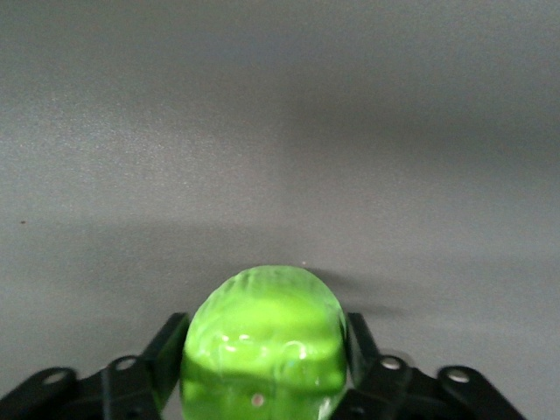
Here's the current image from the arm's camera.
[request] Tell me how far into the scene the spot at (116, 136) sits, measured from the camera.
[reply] 18.1 centimeters.
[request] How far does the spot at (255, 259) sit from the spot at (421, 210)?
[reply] 9.3 centimeters.
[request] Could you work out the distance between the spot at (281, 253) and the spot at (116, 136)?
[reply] 10.9 centimeters.
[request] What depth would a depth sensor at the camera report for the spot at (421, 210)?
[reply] 18.2 centimeters.
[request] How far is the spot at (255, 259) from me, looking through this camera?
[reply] 18.2 centimeters.
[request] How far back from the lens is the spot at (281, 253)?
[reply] 18.2 centimeters.
